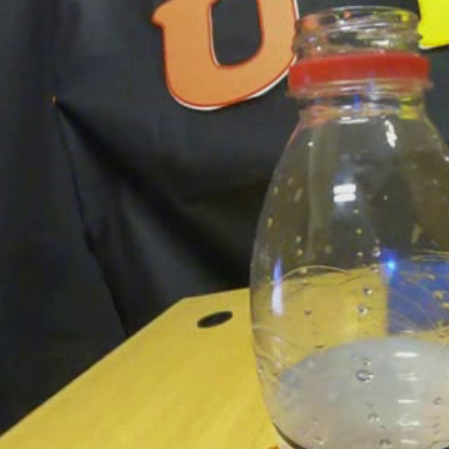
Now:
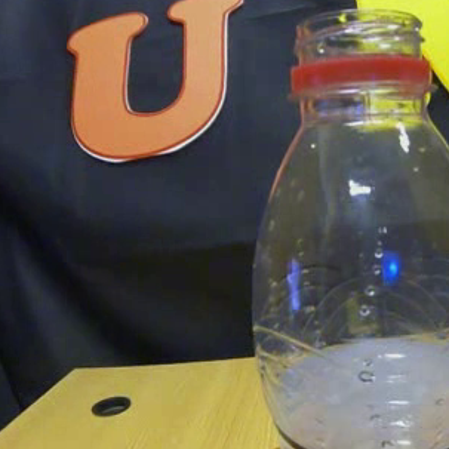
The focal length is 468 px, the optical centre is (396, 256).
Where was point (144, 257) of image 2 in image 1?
[244, 188]
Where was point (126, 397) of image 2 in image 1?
[229, 311]
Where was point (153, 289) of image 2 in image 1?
[254, 216]
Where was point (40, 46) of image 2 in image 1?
[127, 23]
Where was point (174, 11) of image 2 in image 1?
out of view
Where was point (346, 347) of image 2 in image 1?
moved
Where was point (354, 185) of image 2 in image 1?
moved
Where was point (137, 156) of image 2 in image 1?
[229, 102]
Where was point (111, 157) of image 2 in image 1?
[206, 106]
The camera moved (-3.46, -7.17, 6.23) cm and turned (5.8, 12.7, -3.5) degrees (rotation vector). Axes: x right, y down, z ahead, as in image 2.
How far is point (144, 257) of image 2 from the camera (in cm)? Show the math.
Match in image 1: (244, 188)
Lens distortion: too large to triangulate
Depth ≈ 56.1 cm
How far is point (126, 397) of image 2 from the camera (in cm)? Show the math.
Match in image 1: (229, 311)
Lens distortion: too large to triangulate
Depth ≈ 48.0 cm
